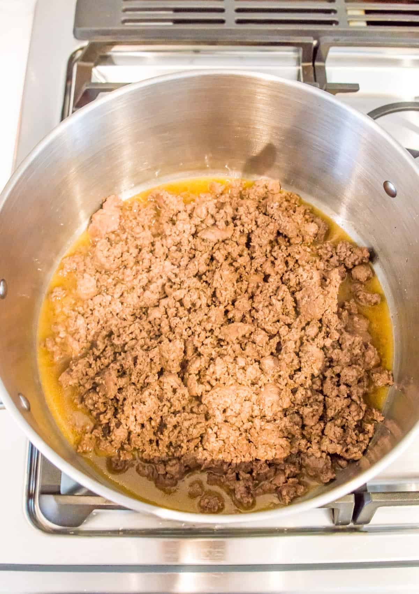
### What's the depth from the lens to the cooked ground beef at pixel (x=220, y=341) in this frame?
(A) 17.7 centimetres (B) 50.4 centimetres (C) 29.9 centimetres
B

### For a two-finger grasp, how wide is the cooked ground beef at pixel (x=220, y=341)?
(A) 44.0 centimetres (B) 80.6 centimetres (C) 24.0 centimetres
C

